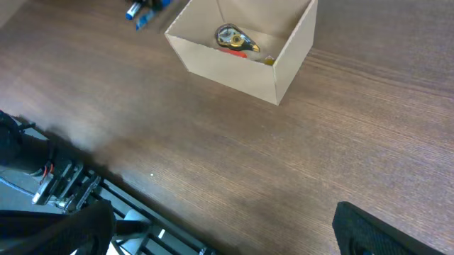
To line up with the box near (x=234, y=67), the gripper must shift right.
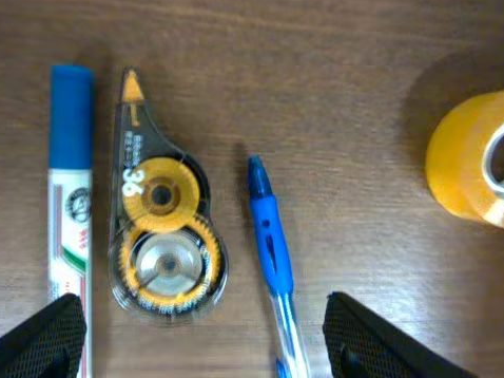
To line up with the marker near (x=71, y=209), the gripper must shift left.
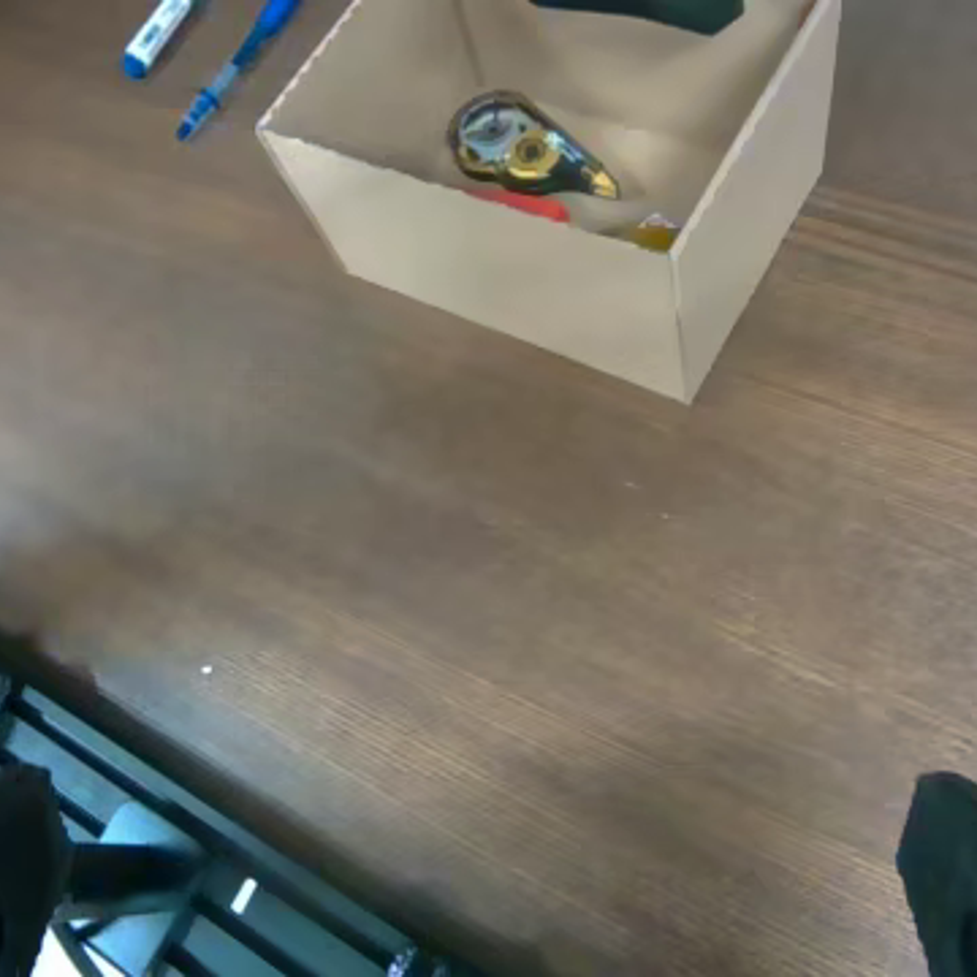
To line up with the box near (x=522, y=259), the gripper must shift right.
